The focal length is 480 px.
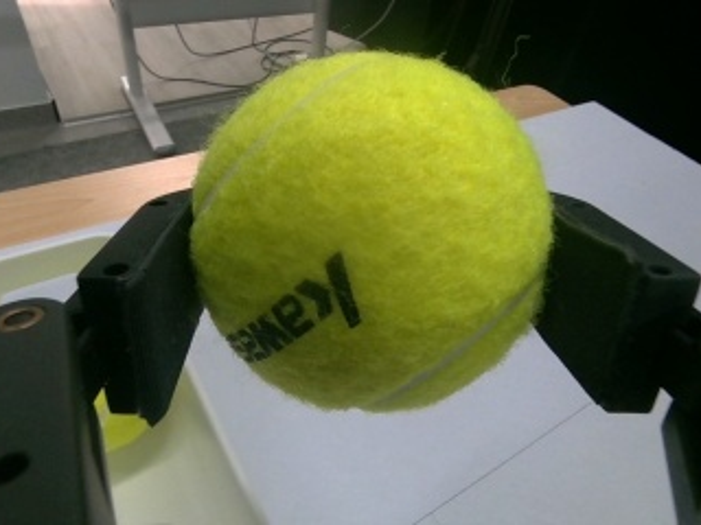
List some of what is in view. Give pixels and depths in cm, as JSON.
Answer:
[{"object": "yellow tennis ball", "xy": [371, 224], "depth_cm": 7.5}]

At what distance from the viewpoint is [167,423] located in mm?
274

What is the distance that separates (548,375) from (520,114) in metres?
0.444

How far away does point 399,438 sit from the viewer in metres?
0.286

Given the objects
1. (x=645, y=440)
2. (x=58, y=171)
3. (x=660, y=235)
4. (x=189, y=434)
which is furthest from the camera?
(x=58, y=171)

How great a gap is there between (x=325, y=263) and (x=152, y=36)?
2.532 m

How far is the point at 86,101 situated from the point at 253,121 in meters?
1.992

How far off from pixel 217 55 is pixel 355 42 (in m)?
0.674

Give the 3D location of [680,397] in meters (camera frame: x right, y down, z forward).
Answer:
(0.053, 0.022, 0.078)

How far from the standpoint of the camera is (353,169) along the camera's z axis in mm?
74

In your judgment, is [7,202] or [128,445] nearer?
[128,445]

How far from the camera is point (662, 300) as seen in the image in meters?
0.078

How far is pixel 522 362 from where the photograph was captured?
0.342m

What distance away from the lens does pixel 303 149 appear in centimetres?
7.5

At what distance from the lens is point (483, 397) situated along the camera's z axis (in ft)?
1.038

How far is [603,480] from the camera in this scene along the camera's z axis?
0.291m

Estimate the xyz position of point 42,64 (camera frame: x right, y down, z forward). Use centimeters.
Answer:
(-125.3, -80.7, 186.7)

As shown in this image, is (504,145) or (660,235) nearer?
(504,145)
